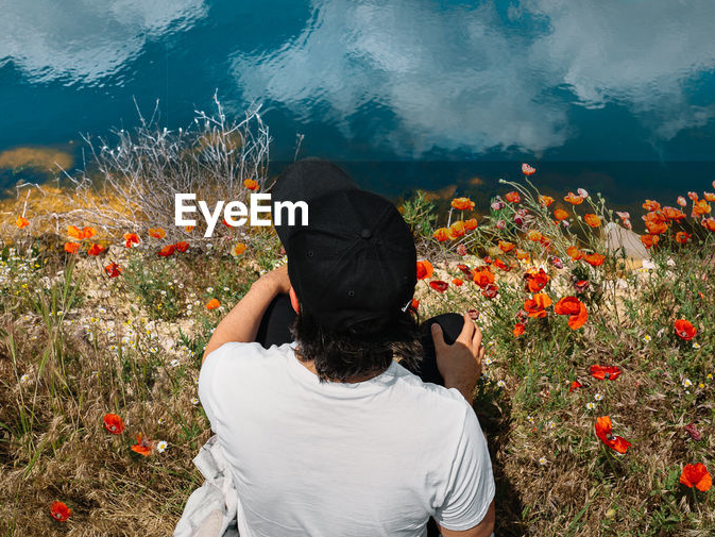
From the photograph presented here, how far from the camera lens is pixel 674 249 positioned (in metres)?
4.93

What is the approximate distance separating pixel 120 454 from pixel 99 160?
193 inches

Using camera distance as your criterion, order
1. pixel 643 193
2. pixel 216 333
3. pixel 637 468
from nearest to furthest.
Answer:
1. pixel 216 333
2. pixel 637 468
3. pixel 643 193

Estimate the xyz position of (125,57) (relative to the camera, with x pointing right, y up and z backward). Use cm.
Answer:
(-294, 268, -897)

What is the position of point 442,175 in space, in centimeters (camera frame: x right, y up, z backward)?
(82, 90, -692)

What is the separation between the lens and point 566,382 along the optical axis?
9.61 ft

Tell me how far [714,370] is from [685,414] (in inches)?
10.6

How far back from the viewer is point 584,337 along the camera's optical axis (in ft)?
10.2

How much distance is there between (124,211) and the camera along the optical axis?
579 cm

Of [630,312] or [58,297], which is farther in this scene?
[58,297]

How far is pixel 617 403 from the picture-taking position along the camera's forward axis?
281 cm

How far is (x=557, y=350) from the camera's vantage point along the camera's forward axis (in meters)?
3.07

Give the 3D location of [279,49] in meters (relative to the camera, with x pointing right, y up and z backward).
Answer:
(-0.98, 2.78, -8.96)

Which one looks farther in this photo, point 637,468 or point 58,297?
point 58,297

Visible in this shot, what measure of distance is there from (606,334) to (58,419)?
7.27 feet

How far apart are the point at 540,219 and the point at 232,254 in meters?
1.92

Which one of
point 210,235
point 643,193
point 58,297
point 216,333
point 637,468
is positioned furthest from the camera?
point 643,193

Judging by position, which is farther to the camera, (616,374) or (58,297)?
(58,297)

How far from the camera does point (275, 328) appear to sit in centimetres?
236

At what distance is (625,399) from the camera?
2806 millimetres

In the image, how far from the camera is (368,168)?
7109 millimetres

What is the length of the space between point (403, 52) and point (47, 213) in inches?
187

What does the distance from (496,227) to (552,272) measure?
47cm
